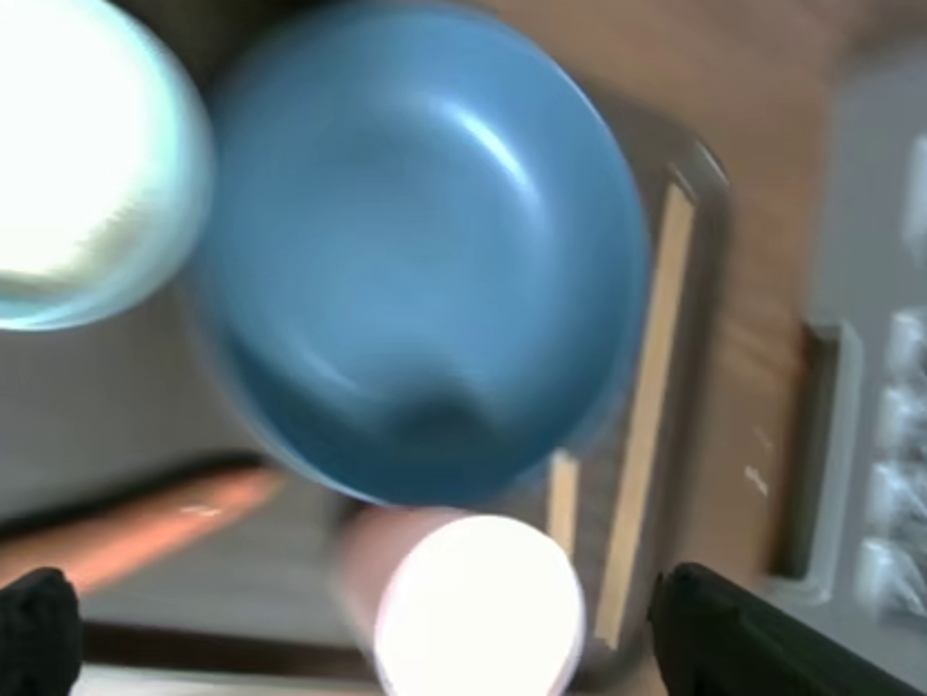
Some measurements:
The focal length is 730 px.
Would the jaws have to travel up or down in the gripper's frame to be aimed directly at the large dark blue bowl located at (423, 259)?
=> It's down in the gripper's frame.
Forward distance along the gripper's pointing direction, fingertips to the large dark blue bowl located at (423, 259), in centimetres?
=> About 25.0 cm.
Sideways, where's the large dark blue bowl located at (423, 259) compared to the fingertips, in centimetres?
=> Maybe 2.9 cm right.
